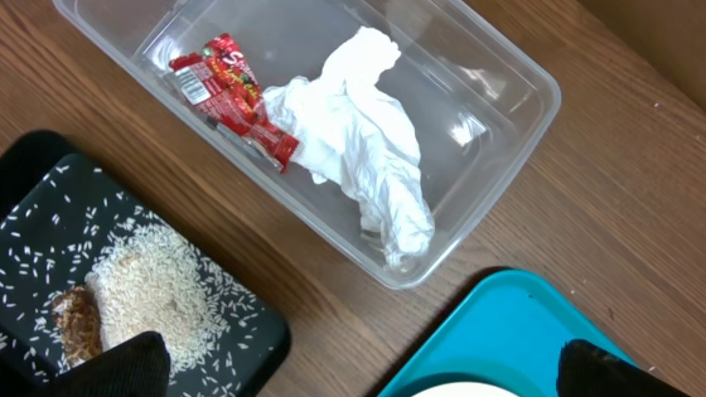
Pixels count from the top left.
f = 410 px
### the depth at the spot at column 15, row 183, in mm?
354 mm

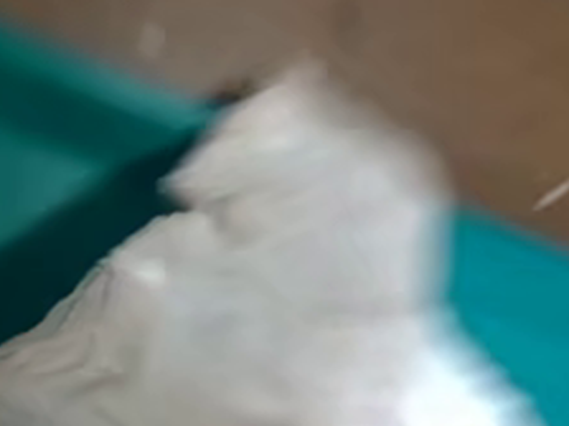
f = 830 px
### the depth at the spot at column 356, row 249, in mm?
162 mm

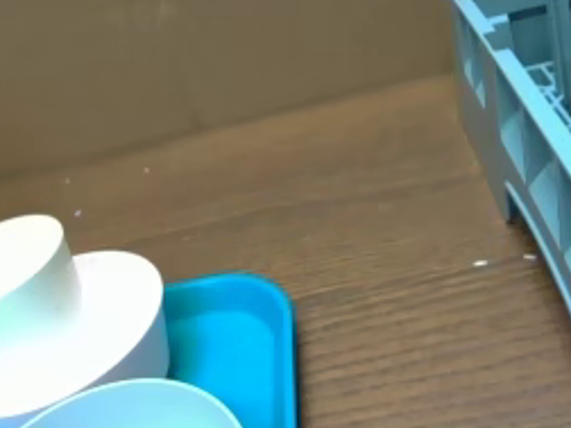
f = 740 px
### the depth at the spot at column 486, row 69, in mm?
407 mm

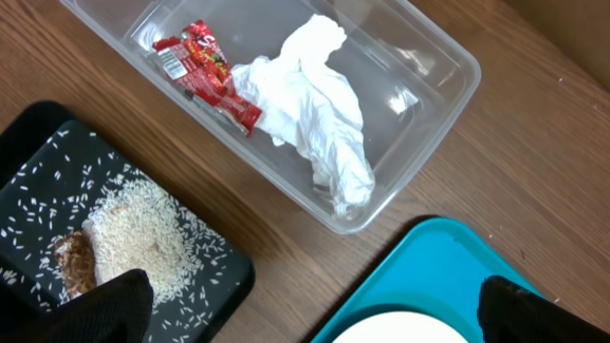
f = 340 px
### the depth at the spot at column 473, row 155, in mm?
382 mm

